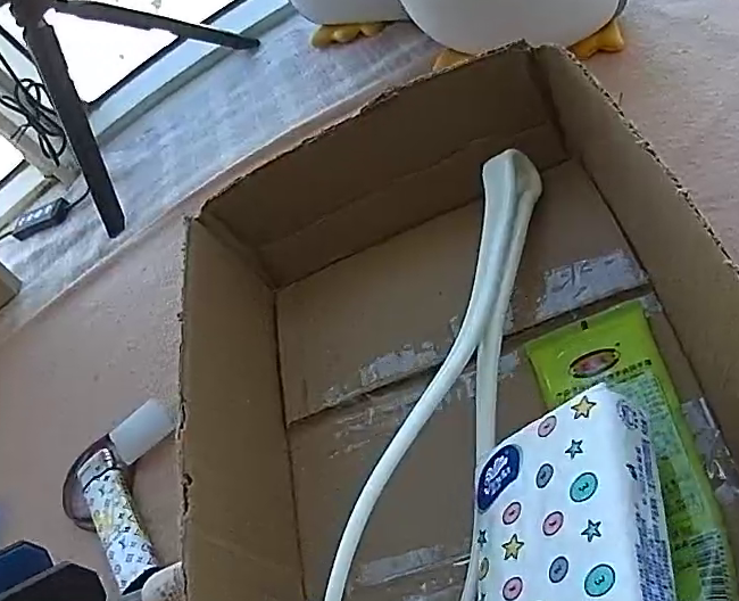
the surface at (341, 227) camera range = 0.31 m
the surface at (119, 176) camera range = 0.52 m
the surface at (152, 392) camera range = 0.35 m
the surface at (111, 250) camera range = 0.46 m
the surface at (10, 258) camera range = 0.56 m
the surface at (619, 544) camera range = 0.15 m
